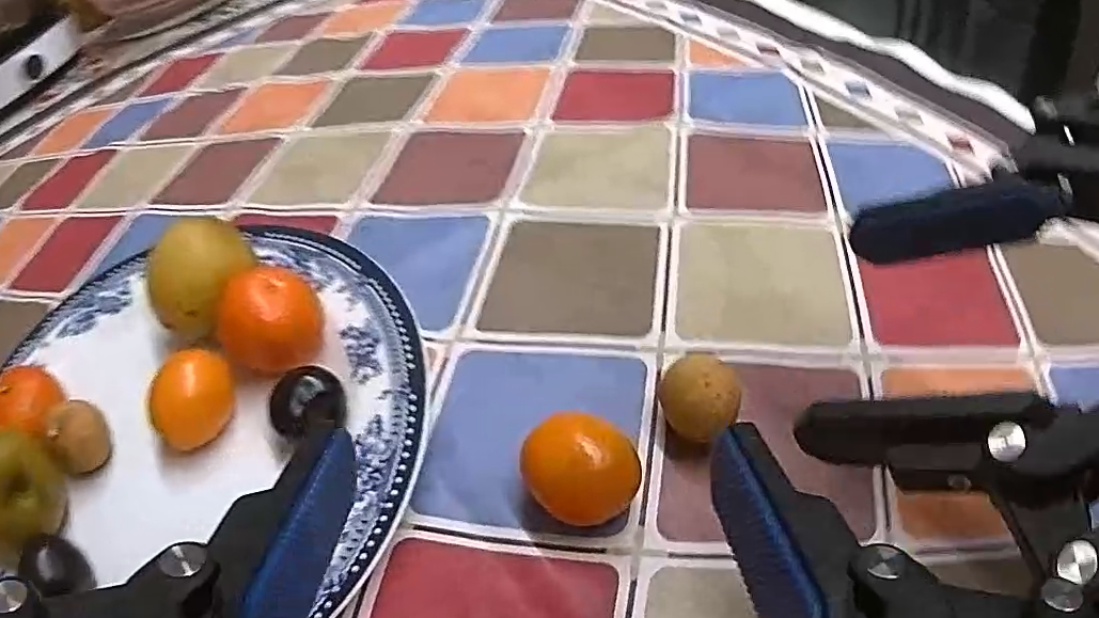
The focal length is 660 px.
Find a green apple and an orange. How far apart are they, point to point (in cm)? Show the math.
Green apple: at (2, 475), depth ≈ 15.8 cm
Orange: at (578, 461), depth ≈ 16.7 cm
Difference in the image plane ≈ 18.9 cm
Depth difference = 16.7 − 15.8 = 0.9 cm
Straight-line distance = √(difference in the image plane² + depth difference²) = √(18.9² + 0.9²) = 18.9 cm
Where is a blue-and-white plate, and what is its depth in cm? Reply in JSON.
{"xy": [103, 341], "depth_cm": 24.7}
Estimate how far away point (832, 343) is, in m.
0.21
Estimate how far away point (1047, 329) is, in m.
0.20
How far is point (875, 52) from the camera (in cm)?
38.2
